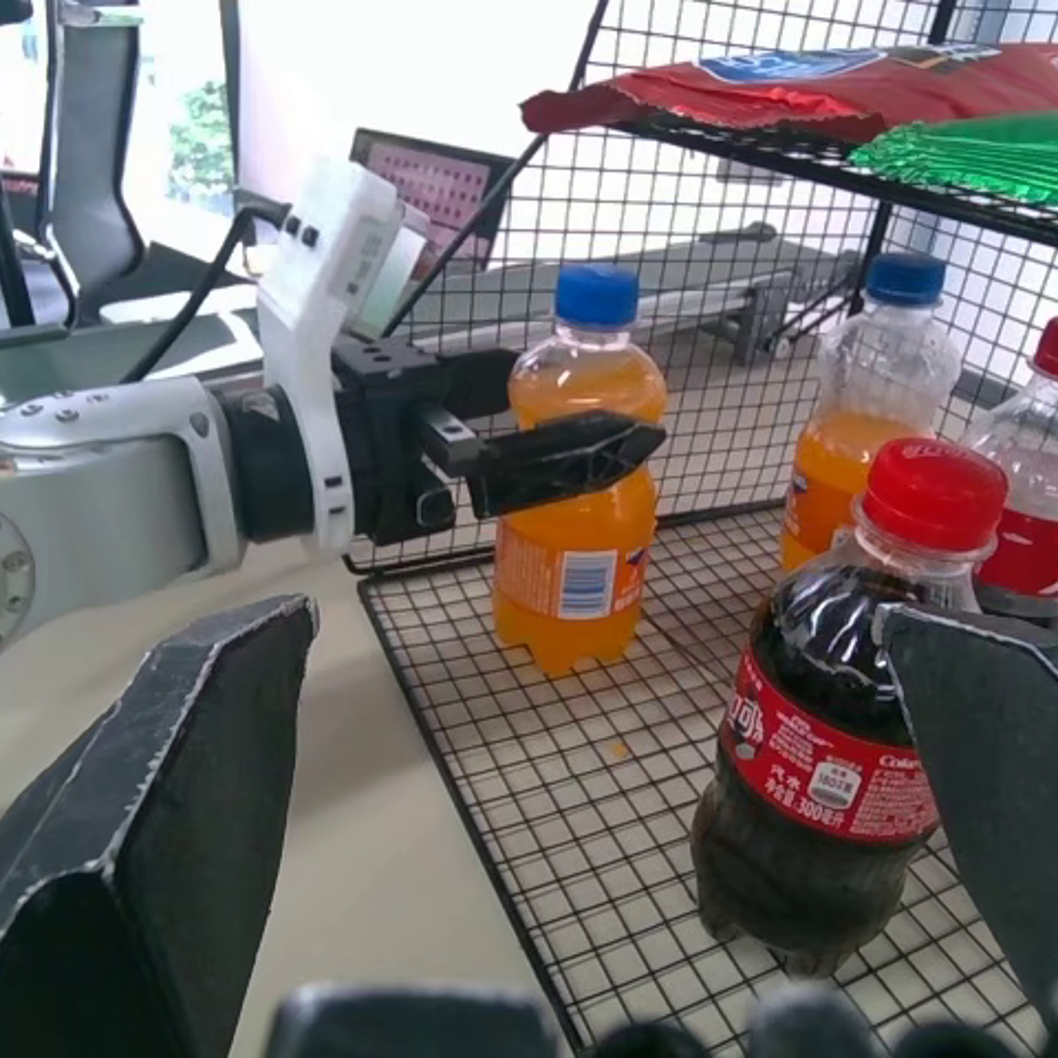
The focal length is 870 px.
- Camera-to-bottle near x=814, y=814 range?
A: 419 millimeters
B: 216 millimeters
- B
- What's the distance between the bottle near x=814, y=814 and the red cap near x=935, y=494?
A: 270 millimeters
B: 85 millimeters
C: 151 millimeters
- B
- Width across the red cap near x=935, y=494, please.
A: 29 millimeters
B: 58 millimeters
C: 118 millimeters
D: 239 millimeters
- A
- What's the depth of the red cap near x=935, y=494 in this frame?
A: 82 millimeters
B: 191 millimeters
C: 293 millimeters
D: 125 millimeters
- B
